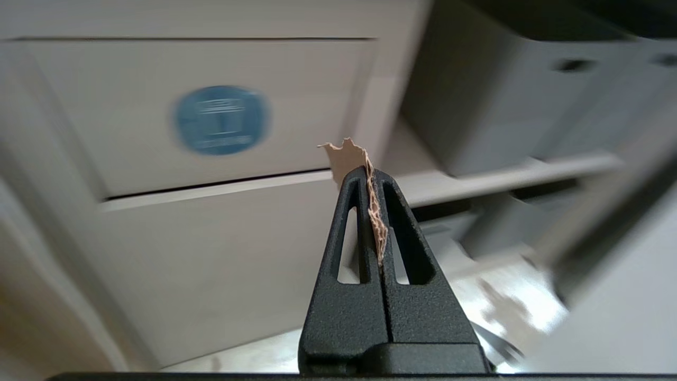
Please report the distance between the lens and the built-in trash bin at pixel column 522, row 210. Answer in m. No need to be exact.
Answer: Close to 0.89 m.
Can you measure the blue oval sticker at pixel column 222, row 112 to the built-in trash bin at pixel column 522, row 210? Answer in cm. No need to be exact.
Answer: ~81 cm
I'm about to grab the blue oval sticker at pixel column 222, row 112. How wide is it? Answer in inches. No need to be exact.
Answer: Probably around 4 in.
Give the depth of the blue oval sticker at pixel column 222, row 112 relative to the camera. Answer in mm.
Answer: Roughly 366 mm.
